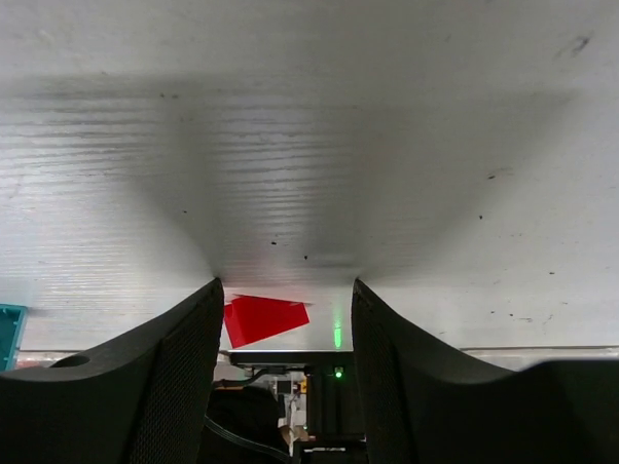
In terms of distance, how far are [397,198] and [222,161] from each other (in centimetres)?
3.8

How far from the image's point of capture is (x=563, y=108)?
6.1 centimetres

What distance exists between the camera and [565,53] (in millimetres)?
52

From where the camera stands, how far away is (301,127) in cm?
6.5

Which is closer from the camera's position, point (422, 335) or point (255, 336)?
point (422, 335)

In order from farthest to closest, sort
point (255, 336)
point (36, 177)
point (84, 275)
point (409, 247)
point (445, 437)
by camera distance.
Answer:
point (255, 336) > point (84, 275) > point (409, 247) > point (36, 177) > point (445, 437)

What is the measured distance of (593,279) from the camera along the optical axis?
0.148 meters

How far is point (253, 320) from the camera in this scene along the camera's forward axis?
165 mm

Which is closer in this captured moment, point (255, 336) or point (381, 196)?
point (381, 196)

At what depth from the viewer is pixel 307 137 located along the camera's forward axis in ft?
0.221

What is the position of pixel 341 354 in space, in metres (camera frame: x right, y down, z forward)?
(0.029, 0.112, 0.364)

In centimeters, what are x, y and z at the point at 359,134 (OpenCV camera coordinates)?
(0.8, -1.6, 6.7)

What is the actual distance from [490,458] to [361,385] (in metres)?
0.073

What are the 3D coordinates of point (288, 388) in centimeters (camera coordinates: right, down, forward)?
(-4.4, 33.1, 83.9)

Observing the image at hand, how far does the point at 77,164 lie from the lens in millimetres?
74

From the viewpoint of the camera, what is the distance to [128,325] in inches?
9.17

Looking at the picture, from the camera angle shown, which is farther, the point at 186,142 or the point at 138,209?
the point at 138,209

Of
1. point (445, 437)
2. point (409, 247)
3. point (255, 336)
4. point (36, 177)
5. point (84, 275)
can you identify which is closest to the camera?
point (445, 437)

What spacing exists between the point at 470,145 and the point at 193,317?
0.257 feet

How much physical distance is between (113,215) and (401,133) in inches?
2.69

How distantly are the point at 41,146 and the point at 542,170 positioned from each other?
3.61 inches

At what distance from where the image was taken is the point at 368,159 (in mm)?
74

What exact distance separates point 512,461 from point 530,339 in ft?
0.978
